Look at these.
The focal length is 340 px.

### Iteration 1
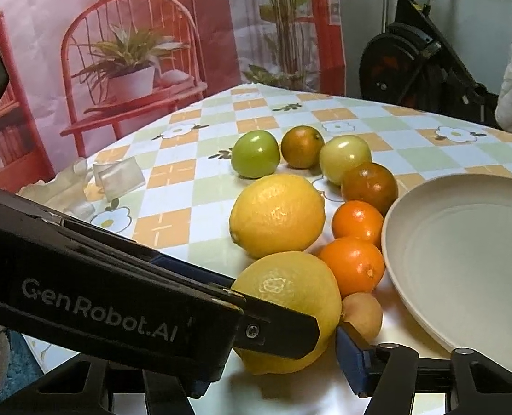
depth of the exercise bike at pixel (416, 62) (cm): 107.4
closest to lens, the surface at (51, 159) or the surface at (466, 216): surface at (466, 216)
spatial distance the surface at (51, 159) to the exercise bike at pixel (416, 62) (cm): 126.2
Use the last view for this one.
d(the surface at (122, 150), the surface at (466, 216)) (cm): 45.3
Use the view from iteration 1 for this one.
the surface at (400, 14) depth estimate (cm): 109.2

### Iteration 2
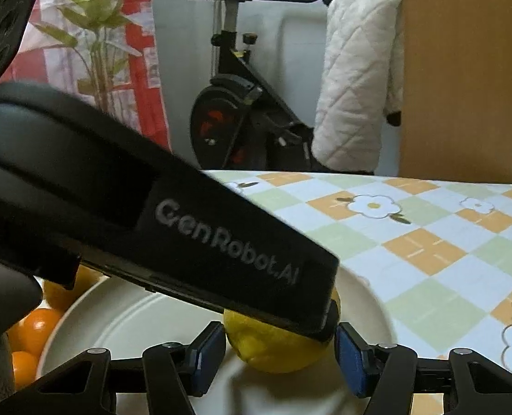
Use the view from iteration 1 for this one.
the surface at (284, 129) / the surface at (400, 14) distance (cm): 104.8

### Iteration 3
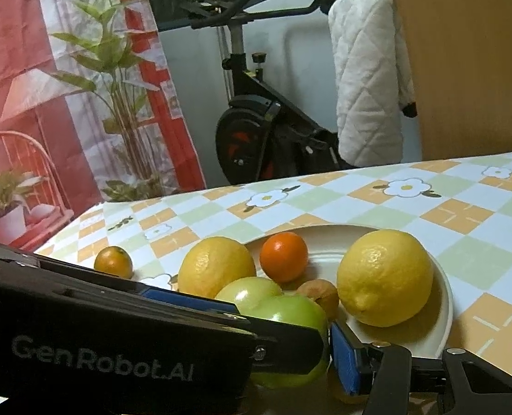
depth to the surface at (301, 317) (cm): 13.2
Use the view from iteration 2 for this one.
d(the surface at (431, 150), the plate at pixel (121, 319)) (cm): 51.9
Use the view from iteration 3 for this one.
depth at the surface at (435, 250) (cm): 24.8
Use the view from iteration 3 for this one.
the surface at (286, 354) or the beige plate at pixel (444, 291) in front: surface at (286, 354)
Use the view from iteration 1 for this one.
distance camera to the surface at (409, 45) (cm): 107.7
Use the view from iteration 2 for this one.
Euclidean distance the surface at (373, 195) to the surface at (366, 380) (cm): 30.3
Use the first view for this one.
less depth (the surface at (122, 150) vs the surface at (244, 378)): surface at (244, 378)
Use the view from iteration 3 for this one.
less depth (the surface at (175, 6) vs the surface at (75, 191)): surface at (75, 191)
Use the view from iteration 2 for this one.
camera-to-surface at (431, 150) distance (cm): 51.5
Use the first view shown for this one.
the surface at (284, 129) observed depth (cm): 44.6
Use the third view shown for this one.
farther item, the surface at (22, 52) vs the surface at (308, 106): surface at (308, 106)
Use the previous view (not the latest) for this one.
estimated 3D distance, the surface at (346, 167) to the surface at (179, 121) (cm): 104.3
